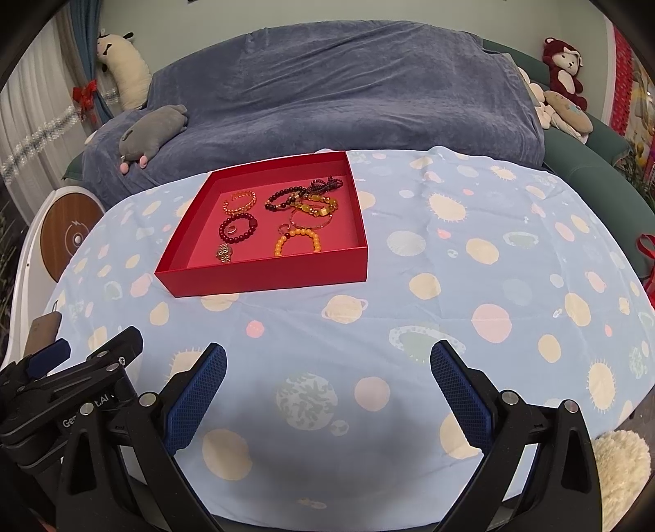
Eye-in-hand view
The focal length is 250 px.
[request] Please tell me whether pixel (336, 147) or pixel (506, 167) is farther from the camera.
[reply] pixel (336, 147)
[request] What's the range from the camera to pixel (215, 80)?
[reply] about 100.5 cm
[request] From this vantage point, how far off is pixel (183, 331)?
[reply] about 24.7 cm
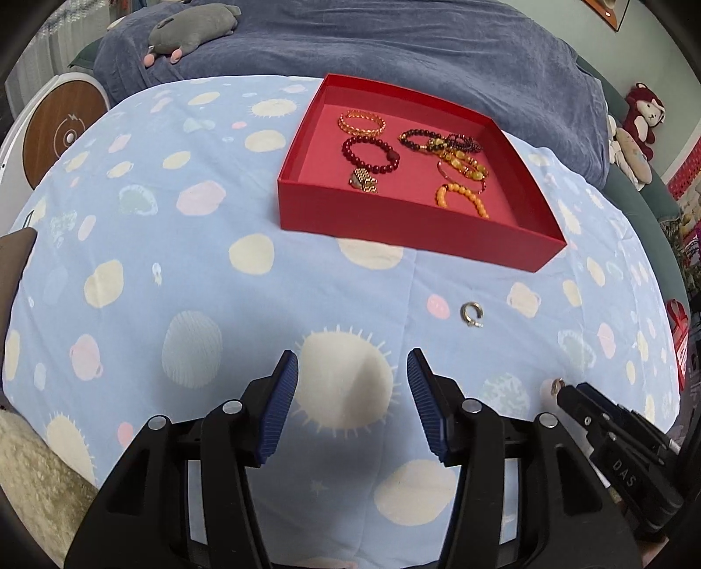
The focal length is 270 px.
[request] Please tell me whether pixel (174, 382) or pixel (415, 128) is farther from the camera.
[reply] pixel (415, 128)
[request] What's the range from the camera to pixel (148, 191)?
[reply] about 19.4 cm
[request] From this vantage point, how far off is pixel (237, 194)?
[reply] about 20.5 cm
